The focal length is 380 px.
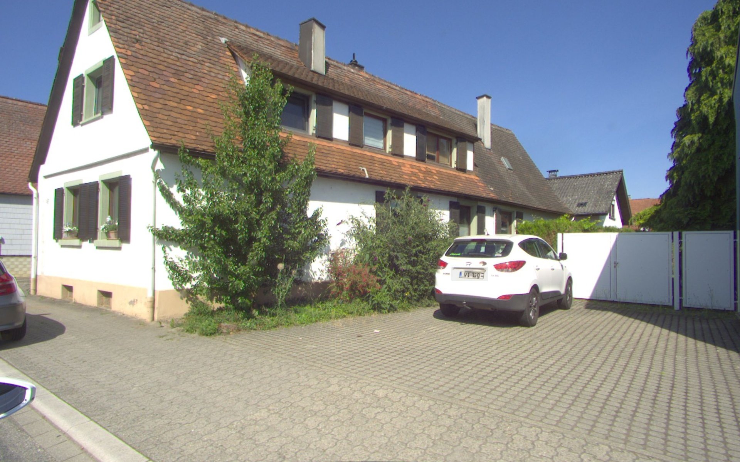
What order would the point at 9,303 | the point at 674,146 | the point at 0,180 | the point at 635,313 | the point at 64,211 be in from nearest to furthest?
the point at 9,303
the point at 635,313
the point at 64,211
the point at 674,146
the point at 0,180

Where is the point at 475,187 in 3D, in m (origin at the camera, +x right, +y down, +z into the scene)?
(3.82, -1.76, 13.77)

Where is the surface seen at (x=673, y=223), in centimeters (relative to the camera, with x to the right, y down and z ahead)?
(989, -47, 1235)

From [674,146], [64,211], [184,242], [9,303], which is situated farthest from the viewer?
[674,146]

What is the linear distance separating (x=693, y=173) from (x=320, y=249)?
12009 millimetres

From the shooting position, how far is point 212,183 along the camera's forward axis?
645cm

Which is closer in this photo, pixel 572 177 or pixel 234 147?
pixel 234 147

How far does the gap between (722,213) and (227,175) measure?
46.6 feet

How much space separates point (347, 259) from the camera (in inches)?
330

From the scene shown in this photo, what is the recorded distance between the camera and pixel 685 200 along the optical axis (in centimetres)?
1221

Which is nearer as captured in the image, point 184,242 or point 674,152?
point 184,242

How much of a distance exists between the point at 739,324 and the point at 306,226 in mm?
8642

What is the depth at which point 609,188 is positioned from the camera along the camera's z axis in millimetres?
22630

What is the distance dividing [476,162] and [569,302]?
8.03 meters

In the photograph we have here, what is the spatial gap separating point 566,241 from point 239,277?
357 inches

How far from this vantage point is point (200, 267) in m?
7.23

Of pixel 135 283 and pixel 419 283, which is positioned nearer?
pixel 135 283

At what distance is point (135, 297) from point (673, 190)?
16.2 m

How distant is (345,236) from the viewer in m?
9.74

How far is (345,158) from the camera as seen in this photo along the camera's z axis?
10.1 metres

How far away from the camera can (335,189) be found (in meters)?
9.58

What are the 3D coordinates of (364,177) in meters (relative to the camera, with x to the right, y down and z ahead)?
(-0.17, -1.52, 9.81)

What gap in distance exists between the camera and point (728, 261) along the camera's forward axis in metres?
8.78
